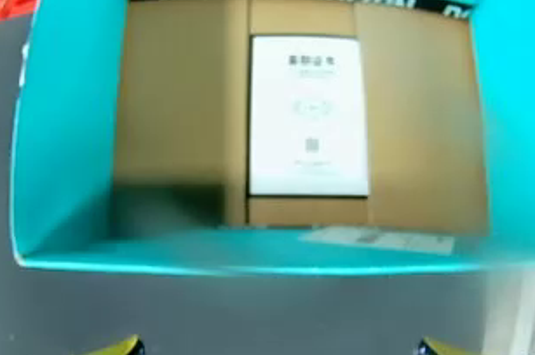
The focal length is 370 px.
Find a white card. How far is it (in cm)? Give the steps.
Location: (309, 152)
Edge pixels: (251, 115), (365, 115)
Apparent size = 365 - 251 = 114 px
True size ~ 11.0 cm
Distance from the camera = focal length * true size / apparent size = 370 * 11.0 / 114 = 35.7 cm
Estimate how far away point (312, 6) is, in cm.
34.1
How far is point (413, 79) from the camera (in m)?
0.344
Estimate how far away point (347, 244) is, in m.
0.263
